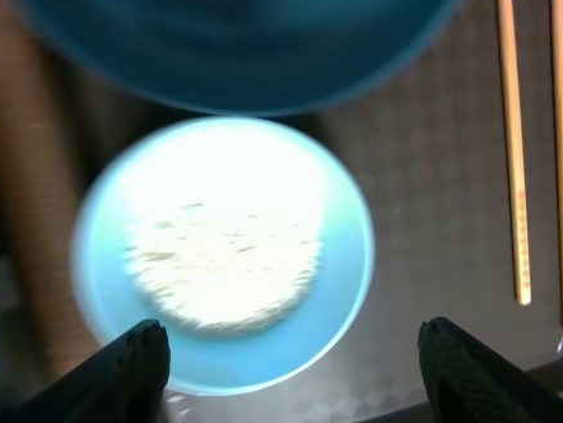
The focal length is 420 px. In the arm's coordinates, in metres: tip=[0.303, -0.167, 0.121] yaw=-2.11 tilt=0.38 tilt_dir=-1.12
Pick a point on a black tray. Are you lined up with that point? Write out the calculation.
Black tray: at (417, 136)
Where the gripper would land: (240, 230)
Gap right in the image ~ 0.097 m
Gap up in the image ~ 0.046 m
Image right, in the arm's axes = (cos(yaw), sin(yaw)) = (cos(-2.11), sin(-2.11)) = (-0.513, -0.858)
Image up, in the arm's axes = (-sin(yaw), cos(yaw)) = (0.858, -0.513)
Move = gap right * image right + gap up * image up = 0.097 * (-0.513, -0.858) + 0.046 * (0.858, -0.513) = (-0.010, -0.107) m
Target = tip + move = (0.303, -0.167) + (-0.010, -0.107) = (0.293, -0.274) m
Distance to move = sqrt((-0.010)**2 + (-0.107)**2) = 0.107 m
Lined up (within 0.02 m)? 0.107 >= 0.02, so no
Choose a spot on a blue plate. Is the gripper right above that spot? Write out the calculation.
Blue plate: at (252, 40)
Where the gripper would land: (240, 230)
Gap right in the image ~ 0.007 m
Gap up in the image ~ 0.092 m
Image right, in the arm's axes = (cos(yaw), sin(yaw)) = (cos(-2.11), sin(-2.11)) = (-0.513, -0.858)
Image up, in the arm's axes = (-sin(yaw), cos(yaw)) = (0.858, -0.513)
Move = gap right * image right + gap up * image up = 0.007 * (-0.513, -0.858) + 0.092 * (0.858, -0.513) = (0.075, -0.053) m
Target = tip + move = (0.303, -0.167) + (0.075, -0.053) = (0.378, -0.220) m
Distance to move = sqrt(0.075**2 + (-0.053)**2) = 0.092 m
Lined up (within 0.02 m)? 0.092 >= 0.02, so no
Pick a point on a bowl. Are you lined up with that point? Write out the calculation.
Bowl: at (229, 162)
Where the gripper would land: (240, 230)
Gap right in the image ~ -0.005 m
Gap up in the image ~ 0.034 m
Image right, in the arm's axes = (cos(yaw), sin(yaw)) = (cos(-2.11), sin(-2.11)) = (-0.513, -0.858)
Image up, in the arm's axes = (-sin(yaw), cos(yaw)) = (0.858, -0.513)
Move = gap right * image right + gap up * image up = -0.005 * (-0.513, -0.858) + 0.034 * (0.858, -0.513) = (0.032, -0.013) m
Target = tip + move = (0.303, -0.167) + (0.032, -0.013) = (0.335, -0.180) m
Distance to move = sqrt(0.032**2 + (-0.013)**2) = 0.035 m
Lined up (within 0.02 m)? 0.035 >= 0.02, so no
